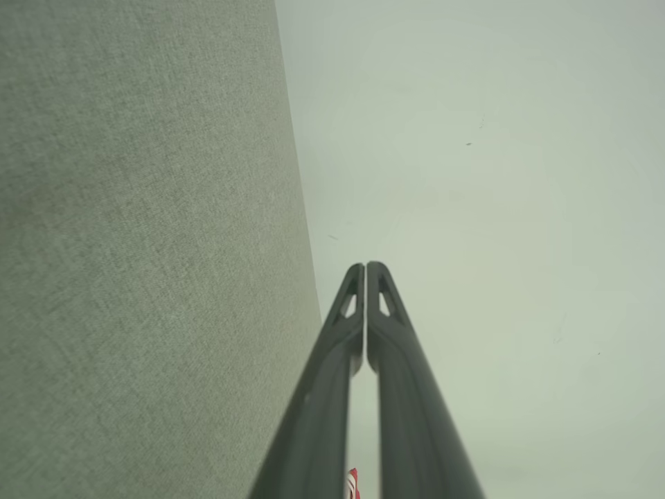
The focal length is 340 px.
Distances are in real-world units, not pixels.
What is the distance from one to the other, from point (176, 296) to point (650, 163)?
1.995 feet

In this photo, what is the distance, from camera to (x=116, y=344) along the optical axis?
15.5 centimetres

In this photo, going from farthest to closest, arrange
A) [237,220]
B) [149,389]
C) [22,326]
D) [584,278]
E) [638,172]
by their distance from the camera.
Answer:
[584,278] → [638,172] → [237,220] → [149,389] → [22,326]

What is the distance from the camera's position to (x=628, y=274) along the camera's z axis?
49.7cm

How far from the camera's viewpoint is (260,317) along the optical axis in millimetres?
298

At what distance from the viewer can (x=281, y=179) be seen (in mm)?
373

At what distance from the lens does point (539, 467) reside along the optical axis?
675 mm

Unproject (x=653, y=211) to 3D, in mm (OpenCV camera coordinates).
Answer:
(482, -59, 453)

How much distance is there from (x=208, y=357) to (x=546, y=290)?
54.5cm

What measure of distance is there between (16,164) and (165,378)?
0.119 m

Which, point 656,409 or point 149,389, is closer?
point 149,389

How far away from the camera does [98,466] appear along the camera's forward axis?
14.5cm

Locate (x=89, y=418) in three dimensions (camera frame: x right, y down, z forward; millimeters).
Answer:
(-102, 71, 142)

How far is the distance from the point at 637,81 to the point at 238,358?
0.576 m

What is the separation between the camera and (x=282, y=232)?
37.1 cm

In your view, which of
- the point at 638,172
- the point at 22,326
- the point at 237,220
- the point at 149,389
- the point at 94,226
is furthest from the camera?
the point at 638,172

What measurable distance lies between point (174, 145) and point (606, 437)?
0.892 m

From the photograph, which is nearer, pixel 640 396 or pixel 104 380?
pixel 104 380

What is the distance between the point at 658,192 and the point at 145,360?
648 mm

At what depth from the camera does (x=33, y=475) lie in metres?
0.121

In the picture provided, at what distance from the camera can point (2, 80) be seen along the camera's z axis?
4.44 inches

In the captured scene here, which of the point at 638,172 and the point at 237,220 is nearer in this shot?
the point at 237,220

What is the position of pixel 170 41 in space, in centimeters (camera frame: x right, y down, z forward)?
(-8.7, -11.3, 19.0)
